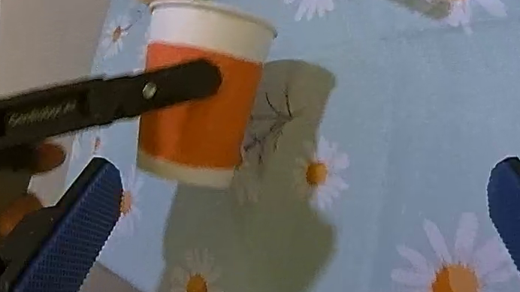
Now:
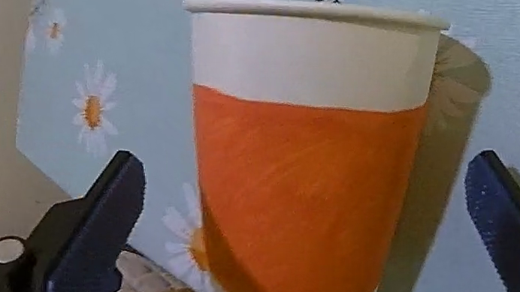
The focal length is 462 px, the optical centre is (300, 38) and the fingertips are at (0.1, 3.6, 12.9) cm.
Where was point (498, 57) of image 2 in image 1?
[364, 163]
